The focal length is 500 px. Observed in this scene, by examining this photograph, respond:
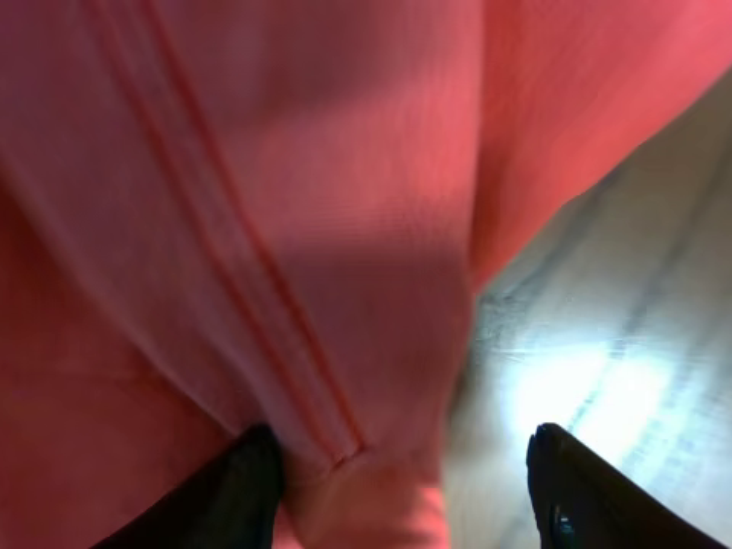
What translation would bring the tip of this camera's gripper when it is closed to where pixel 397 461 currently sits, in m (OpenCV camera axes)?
(0.000, 0.006, 0.011)

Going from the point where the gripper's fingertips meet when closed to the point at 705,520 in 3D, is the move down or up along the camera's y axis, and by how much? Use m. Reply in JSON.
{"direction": "down", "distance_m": 0.029}

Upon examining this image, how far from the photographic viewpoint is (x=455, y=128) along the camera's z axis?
3.64 inches

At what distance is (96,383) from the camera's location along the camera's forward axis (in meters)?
0.109

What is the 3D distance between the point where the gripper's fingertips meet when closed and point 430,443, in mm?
16

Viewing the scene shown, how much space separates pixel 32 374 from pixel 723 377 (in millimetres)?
157

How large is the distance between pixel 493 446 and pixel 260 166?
8.3 cm

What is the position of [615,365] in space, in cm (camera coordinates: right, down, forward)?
(6.0, 2.2, 11.4)

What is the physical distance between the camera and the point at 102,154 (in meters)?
0.096

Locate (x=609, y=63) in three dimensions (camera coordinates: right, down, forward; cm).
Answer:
(4.8, -4.1, 9.3)

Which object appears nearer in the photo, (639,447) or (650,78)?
(650,78)

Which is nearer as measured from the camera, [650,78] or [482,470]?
[650,78]

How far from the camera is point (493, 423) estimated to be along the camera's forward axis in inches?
4.60

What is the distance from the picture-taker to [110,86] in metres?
0.093

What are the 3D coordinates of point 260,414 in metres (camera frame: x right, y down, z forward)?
(-0.021, 0.028, 0.102)

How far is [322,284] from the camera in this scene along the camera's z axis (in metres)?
0.096

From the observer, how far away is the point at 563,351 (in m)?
0.114

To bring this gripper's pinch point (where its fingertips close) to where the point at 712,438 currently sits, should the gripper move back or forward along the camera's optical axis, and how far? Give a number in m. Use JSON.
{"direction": "forward", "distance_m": 0.020}

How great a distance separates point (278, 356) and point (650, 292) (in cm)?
8.6

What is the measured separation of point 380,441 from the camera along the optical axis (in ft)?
0.340

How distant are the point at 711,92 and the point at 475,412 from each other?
0.299ft

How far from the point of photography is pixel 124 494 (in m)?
0.110

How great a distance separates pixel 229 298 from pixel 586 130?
0.256ft

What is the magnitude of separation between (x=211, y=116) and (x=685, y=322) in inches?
4.47
